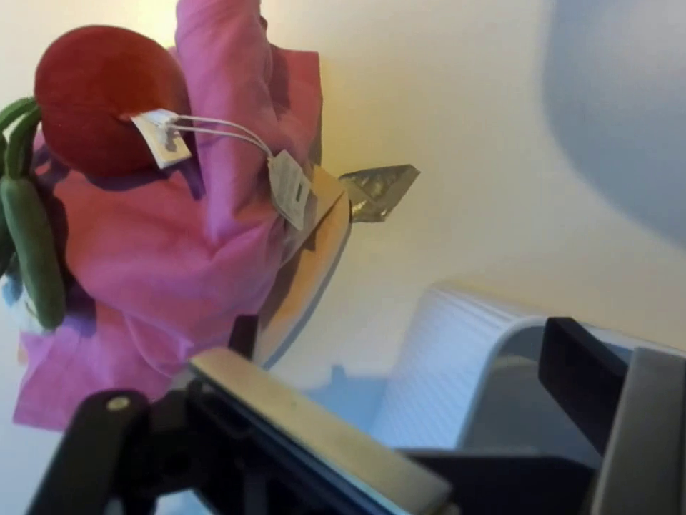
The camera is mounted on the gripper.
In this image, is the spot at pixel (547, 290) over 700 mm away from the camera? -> no
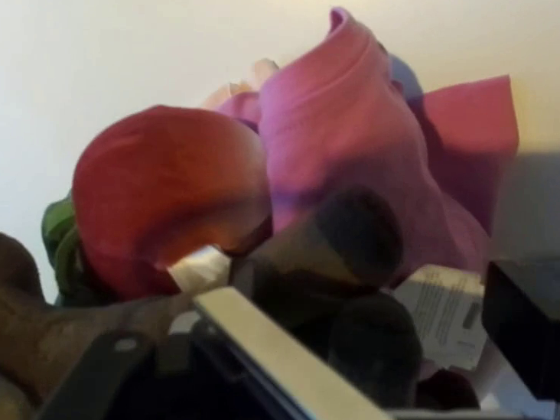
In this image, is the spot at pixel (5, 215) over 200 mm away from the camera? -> yes
